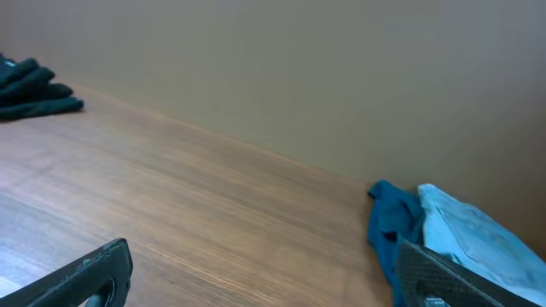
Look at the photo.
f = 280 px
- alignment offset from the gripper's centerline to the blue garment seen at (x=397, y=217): right by 0.203m; down by 0.211m
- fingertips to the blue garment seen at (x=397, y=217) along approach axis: 0.292m
